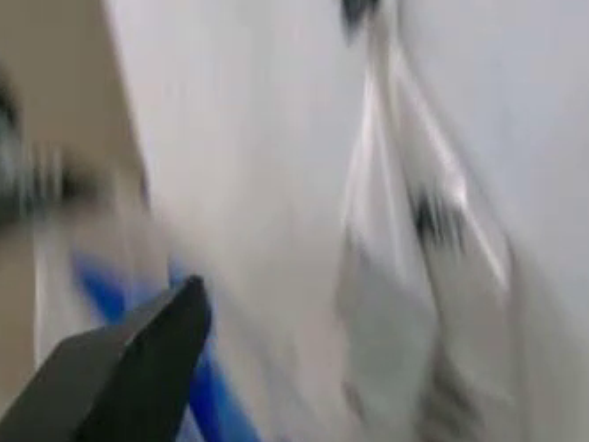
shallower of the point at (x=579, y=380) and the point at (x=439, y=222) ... point at (x=579, y=380)
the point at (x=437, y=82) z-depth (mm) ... 482
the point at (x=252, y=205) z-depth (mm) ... 794
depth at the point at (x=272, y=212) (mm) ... 748
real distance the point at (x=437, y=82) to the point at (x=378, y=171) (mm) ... 83
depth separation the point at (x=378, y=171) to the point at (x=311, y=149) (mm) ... 107
